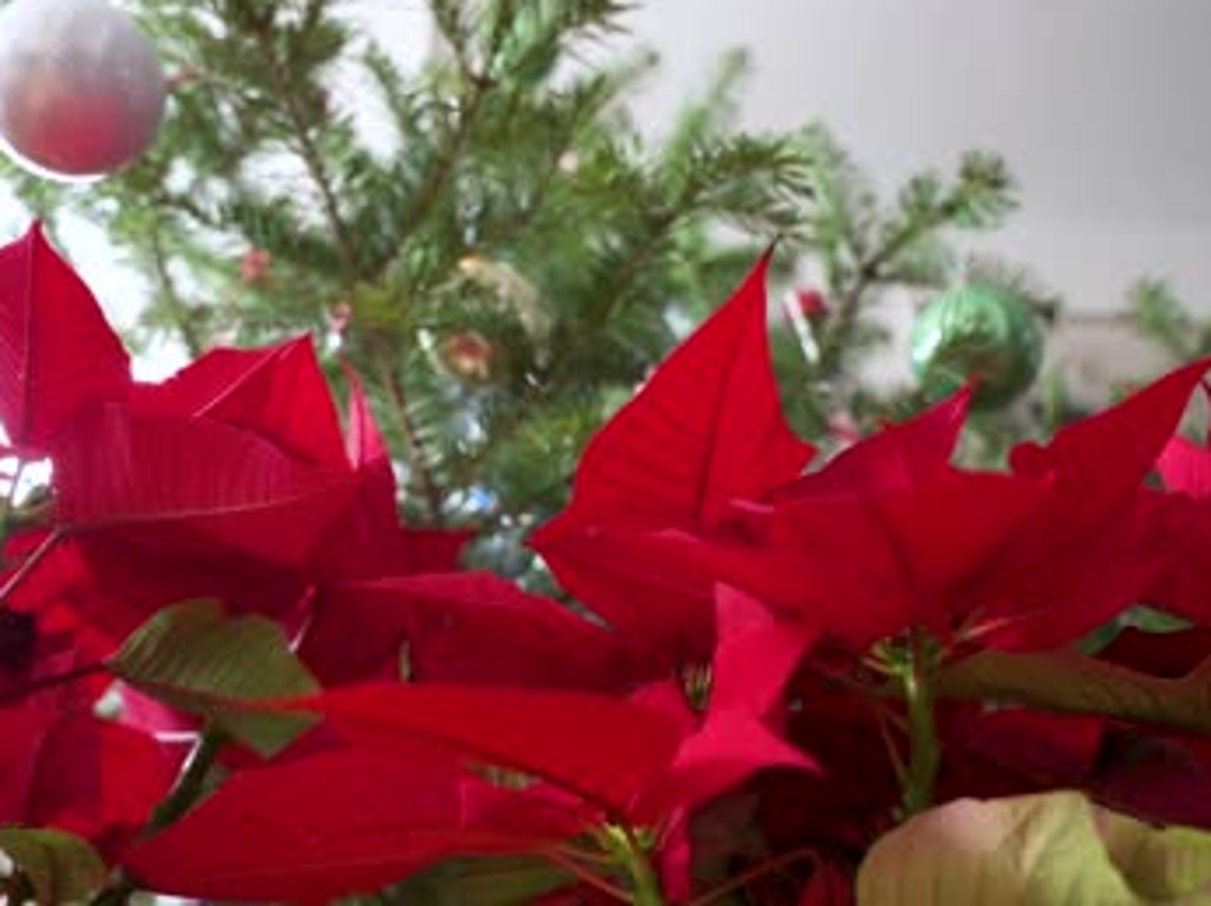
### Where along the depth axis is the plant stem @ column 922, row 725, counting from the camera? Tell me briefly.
Close to 26.8 inches.

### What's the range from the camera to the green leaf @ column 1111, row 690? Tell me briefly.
I'd say 26.4 inches.

